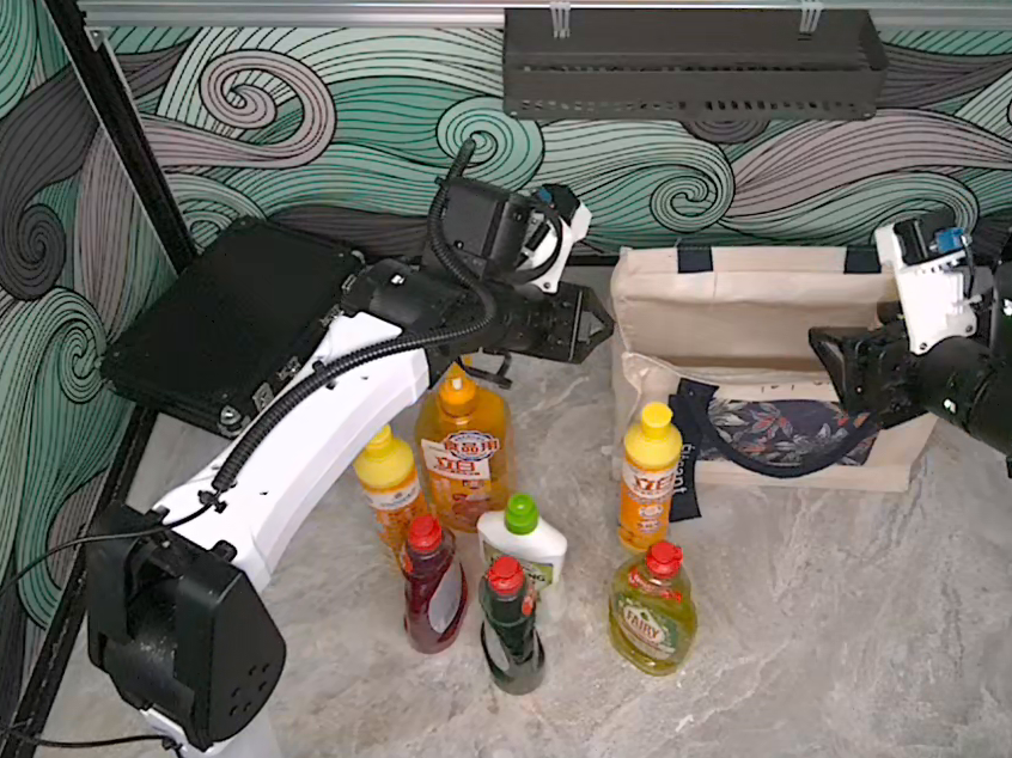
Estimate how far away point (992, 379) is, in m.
0.551
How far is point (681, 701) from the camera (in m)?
0.852
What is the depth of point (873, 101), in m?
0.927
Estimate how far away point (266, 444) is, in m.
0.501
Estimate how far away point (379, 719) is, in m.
0.840
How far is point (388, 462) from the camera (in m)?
0.787
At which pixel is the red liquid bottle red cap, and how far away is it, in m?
(436, 609), 0.803 m
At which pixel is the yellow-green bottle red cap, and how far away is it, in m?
(656, 617), 0.791 m
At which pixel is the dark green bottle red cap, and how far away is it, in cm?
(516, 655), 77.3 cm
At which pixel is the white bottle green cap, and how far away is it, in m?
(518, 531), 0.783 m
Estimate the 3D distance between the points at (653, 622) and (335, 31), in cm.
74.3
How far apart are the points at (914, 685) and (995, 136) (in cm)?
69.3
